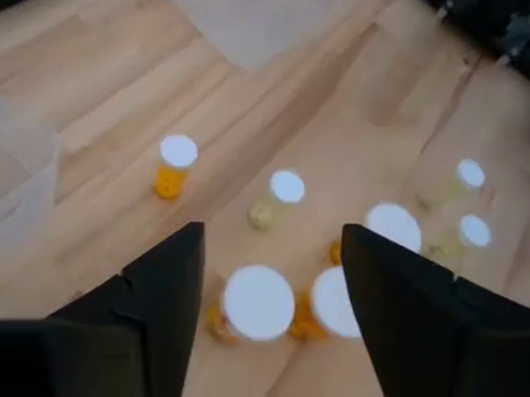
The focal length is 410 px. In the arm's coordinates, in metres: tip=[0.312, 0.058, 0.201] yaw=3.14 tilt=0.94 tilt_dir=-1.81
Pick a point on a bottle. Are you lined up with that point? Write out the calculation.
Bottle: at (287, 187)
Going straight down, the gripper lands at: (165, 355)
Offset right in the image: about 0.069 m
Offset up in the image: about 0.107 m
Image right, in the arm's axes = (cos(yaw), sin(yaw)) = (cos(3.14), sin(3.14)) = (-1.000, 0.002)
Image up, in the arm's axes = (-sin(yaw), cos(yaw)) = (-0.002, -1.000)
Move = offset right * image right + offset up * image up = 0.069 * (-1.000, 0.002) + 0.107 * (-0.002, -1.000) = (-0.069, -0.107) m
Target = tip + move = (0.312, 0.058) + (-0.069, -0.107) = (0.243, -0.049) m
Length of the move = sqrt((-0.069)^2 + (-0.107)^2) = 0.127 m
Lined up (within 0.02 m)? 0.127 >= 0.02, so no
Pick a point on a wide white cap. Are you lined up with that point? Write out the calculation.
Wide white cap: at (391, 222)
Going straight down, the gripper lands at: (165, 355)
Offset right in the image: about 0.149 m
Offset up in the image: about 0.087 m
Image right, in the arm's axes = (cos(yaw), sin(yaw)) = (cos(3.14), sin(3.14)) = (-1.000, 0.002)
Image up, in the arm's axes = (-sin(yaw), cos(yaw)) = (-0.002, -1.000)
Move = offset right * image right + offset up * image up = 0.149 * (-1.000, 0.002) + 0.087 * (-0.002, -1.000) = (-0.149, -0.087) m
Target = tip + move = (0.312, 0.058) + (-0.149, -0.087) = (0.163, -0.029) m
Length of the move = sqrt((-0.149)^2 + (-0.087)^2) = 0.173 m
Lined up (within 0.02 m)? 0.173 >= 0.02, so no
